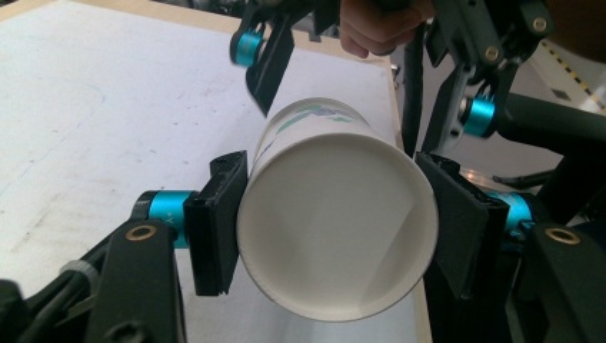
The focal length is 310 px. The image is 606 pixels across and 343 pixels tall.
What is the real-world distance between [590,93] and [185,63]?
258.6cm

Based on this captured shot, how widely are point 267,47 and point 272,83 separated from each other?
0.052ft

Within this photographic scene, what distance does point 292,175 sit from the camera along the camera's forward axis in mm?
78

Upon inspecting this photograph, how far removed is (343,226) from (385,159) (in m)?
0.020

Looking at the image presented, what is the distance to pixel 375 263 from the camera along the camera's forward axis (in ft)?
0.273

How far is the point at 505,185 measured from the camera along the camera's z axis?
1202mm

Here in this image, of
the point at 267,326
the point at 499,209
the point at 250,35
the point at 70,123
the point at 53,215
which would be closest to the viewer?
the point at 499,209

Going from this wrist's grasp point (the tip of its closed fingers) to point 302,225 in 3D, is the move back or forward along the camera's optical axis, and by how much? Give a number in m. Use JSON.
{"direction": "back", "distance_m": 0.033}

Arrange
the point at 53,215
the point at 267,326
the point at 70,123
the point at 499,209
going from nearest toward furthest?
the point at 499,209
the point at 267,326
the point at 53,215
the point at 70,123

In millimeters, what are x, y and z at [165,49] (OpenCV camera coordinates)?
(-180, -159, 402)

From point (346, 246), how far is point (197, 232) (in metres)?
0.038

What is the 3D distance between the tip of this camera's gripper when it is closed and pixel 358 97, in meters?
0.303

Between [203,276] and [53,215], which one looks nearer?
[203,276]

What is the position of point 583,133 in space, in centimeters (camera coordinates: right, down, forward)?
(30.5, -4.1, 33.5)

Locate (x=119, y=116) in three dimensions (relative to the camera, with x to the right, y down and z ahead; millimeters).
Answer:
(-177, -53, 297)

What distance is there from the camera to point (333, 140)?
77 mm

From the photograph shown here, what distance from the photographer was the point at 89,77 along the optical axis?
0.333 meters

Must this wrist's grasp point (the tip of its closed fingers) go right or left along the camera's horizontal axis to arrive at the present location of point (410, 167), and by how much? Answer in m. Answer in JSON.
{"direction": "right", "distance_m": 0.018}

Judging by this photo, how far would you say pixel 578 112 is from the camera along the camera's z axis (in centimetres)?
36.3

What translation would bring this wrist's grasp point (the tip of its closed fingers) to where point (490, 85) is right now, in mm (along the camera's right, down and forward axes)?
(68, -43, 14)

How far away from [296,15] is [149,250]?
127mm

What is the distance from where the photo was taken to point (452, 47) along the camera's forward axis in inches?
5.47

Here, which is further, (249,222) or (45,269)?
(45,269)

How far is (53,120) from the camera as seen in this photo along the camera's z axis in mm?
280

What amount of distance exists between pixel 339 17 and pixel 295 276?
0.159 m

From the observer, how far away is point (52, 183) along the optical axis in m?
0.233

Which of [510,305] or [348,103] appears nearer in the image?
[510,305]
